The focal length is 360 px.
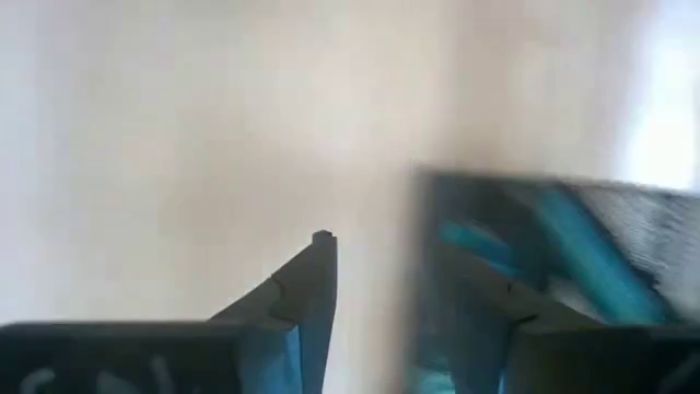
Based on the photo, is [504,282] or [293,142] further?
[293,142]

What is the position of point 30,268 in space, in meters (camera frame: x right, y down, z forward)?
(-0.141, 0.031, 0.156)

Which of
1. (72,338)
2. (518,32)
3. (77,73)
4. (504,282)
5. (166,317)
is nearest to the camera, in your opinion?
(72,338)

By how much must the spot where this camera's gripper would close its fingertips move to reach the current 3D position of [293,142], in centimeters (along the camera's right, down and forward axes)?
(-4.0, -4.6, 7.1)

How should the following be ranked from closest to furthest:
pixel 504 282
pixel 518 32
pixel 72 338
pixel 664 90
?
pixel 72 338 < pixel 504 282 < pixel 518 32 < pixel 664 90

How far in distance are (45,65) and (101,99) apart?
0.076ft

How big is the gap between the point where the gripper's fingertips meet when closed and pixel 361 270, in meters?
0.094

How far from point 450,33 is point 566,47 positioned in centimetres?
8.1

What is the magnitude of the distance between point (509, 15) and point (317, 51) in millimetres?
116

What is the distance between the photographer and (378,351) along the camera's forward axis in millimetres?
211

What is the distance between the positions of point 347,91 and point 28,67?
0.137 m

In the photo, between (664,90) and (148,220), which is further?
(664,90)

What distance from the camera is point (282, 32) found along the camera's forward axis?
172mm

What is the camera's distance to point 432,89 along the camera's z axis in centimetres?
19.8

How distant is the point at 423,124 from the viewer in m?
0.199

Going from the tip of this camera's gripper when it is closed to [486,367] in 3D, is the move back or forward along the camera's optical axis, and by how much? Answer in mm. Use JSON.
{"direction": "back", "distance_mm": 42}

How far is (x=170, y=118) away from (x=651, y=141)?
30.7 cm

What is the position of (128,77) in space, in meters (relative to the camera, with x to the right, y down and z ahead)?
(-0.098, -0.053, 0.156)

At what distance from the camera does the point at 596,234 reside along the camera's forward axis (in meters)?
0.169

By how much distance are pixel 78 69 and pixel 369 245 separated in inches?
6.24

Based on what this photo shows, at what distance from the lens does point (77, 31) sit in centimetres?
14.9

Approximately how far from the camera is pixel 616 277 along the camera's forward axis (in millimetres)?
161

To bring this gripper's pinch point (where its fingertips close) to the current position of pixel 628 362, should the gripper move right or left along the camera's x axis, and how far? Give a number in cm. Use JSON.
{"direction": "right", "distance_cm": 1.9}

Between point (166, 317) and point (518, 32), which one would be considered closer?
point (166, 317)

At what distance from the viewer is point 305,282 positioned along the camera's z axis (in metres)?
0.073

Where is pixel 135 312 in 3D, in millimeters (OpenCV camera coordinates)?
(-104, 55, 170)

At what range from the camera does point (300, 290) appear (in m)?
0.070
